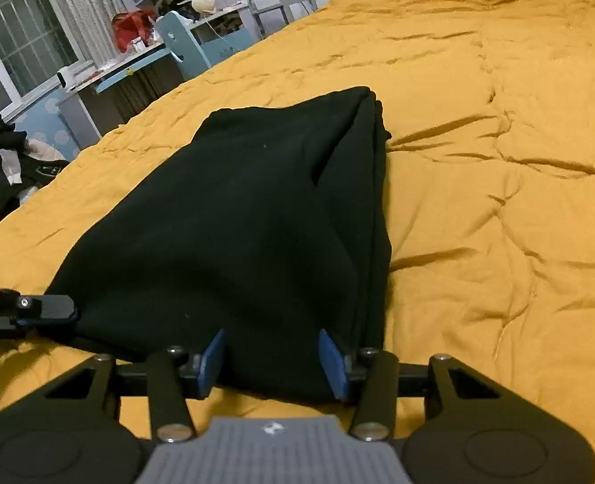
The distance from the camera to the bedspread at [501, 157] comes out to 0.250 metres.
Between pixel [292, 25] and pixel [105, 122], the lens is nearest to pixel [292, 25].
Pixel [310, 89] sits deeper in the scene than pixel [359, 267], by 0.331 metres.
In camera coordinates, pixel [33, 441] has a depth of 0.043 metres.
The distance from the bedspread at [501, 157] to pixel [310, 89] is 0.350 metres.
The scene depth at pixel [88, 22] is 1.857 metres.
